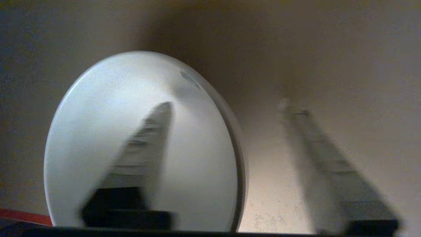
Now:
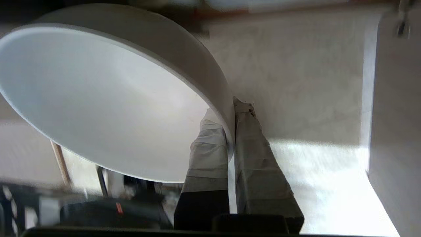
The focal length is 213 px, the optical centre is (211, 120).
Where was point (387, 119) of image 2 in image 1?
out of view
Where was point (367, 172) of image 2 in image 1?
out of view
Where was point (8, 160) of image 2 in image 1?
out of view
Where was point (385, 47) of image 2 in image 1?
out of view
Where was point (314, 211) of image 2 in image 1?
out of view
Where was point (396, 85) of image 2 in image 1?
out of view
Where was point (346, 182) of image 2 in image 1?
out of view
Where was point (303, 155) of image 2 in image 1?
out of view
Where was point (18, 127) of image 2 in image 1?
out of view
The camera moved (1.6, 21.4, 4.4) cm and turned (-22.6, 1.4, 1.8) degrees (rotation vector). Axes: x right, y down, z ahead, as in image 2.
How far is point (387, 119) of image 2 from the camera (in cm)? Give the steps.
In image 1: out of view, so can't triangulate
Depth ≈ 45.0 cm
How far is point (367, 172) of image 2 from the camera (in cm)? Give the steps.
In image 1: out of view, so can't triangulate
Depth ≈ 59.8 cm
